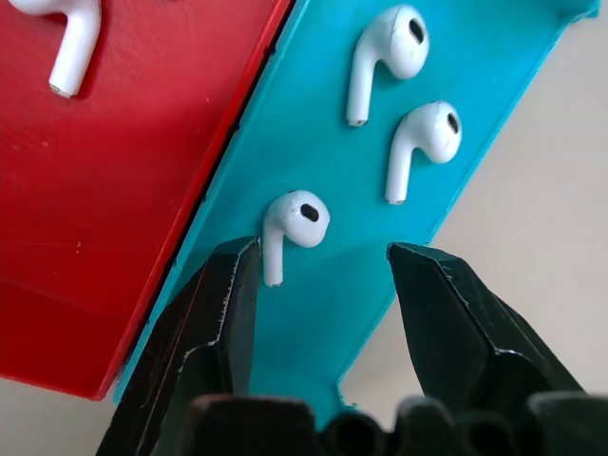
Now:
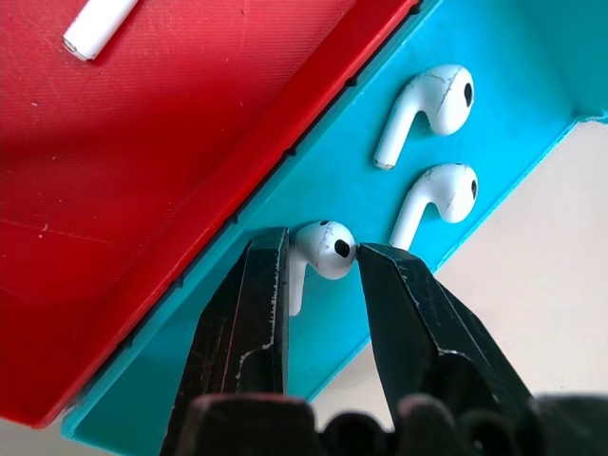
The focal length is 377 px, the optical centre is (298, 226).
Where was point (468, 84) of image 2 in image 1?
[413, 20]
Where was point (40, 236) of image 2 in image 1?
[77, 251]
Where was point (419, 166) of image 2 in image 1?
[397, 115]
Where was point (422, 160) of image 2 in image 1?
[397, 108]
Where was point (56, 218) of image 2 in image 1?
[85, 233]
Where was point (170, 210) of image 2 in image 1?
[173, 207]
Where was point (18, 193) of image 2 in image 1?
[51, 218]
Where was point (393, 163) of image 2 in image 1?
[365, 118]
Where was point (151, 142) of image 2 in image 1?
[142, 152]
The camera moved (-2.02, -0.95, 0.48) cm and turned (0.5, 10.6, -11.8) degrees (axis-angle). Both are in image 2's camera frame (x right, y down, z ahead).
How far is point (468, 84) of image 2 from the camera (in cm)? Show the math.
In image 1: (413, 20)
Lens distortion: small
With the camera's turn undone = (413, 20) rotated by (-0.5, -10.6, 11.8) degrees = (377, 53)
Parallax in x = 377 − 468 = -91 px
Pixels from centre = 377 − 298 = 79 px
Depth = (focal length × move right − pixels from centre × move ahead) / parallax = (377 × (-2.02) − 79 × 0.48) / (-91) = (-761.54 − 37.92) / (-91) = -799.46 / (-91) = 8.8 cm
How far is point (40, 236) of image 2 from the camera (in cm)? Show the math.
In image 1: (77, 251)
Lens distortion: small
With the camera's turn undone = (77, 251) rotated by (-0.5, -10.6, 11.8) degrees = (-30, 198)
Parallax in x = -30 − 40 = -70 px
Pixels from centre = -30 − 298 = -328 px
Depth = (focal length × move right − pixels from centre × move ahead) / parallax = (377 × (-2.02) − (-328) × 0.48) / (-70) = (-761.54 − (-157.44)) / (-70) = -604.1 / (-70) = 8.6 cm
